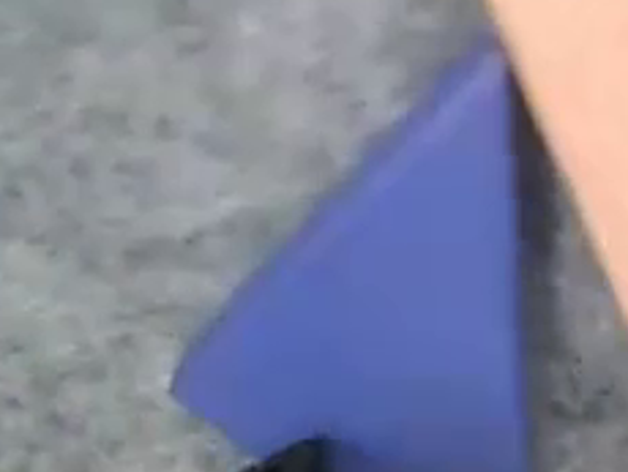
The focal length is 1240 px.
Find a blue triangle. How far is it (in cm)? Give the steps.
Position in the image: (372, 339)
Endpoints: (185, 361), (520, 341)
Span in pixels = √((520 - 185)² + (361 - 341)²) = 336 px
True span ≈ 3.2 cm
Depth = focal length × true span / span in pixels = 1240 × 3.2 / 336 = 11.8 cm
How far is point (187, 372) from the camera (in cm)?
11.9
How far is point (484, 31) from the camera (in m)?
0.106
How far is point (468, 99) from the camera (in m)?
0.103
